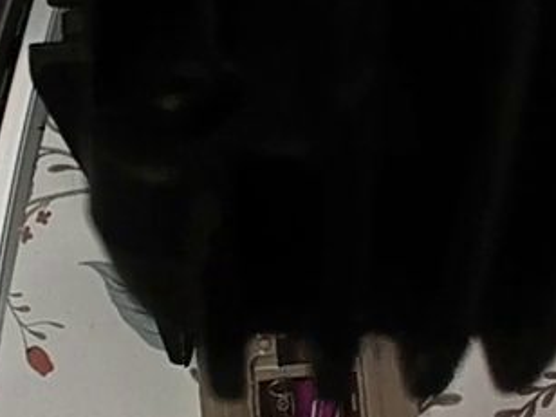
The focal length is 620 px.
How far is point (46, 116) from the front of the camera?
166 mm

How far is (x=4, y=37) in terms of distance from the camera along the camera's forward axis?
0.177 m

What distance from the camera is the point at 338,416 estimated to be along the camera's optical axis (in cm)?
12.9

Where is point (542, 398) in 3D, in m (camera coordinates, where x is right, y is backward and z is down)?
(0.071, -0.148, 0.050)

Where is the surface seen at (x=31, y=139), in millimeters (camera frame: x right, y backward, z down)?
(-70, -165, -19)

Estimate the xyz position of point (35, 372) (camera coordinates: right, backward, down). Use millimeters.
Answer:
(-63, -148, 43)

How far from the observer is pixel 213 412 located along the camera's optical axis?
13.3cm

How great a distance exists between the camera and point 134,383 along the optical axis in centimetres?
14.8

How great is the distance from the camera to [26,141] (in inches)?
6.49

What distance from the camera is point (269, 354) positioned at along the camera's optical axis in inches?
5.18

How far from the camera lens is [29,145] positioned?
16.5cm

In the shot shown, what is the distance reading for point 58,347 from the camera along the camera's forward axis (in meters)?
0.150
